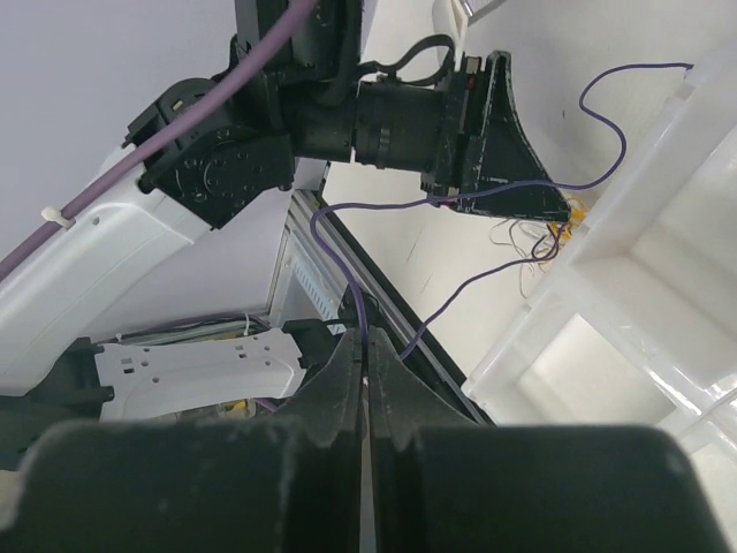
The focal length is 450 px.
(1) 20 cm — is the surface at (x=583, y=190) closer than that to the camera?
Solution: no
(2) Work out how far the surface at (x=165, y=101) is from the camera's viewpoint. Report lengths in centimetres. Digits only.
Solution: 26.3
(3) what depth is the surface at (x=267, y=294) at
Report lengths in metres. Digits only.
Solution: 0.896
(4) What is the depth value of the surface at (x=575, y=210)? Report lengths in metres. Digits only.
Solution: 0.362
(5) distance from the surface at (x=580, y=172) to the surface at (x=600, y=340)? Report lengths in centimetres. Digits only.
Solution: 13.7
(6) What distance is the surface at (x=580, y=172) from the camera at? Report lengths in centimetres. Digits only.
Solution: 35.8
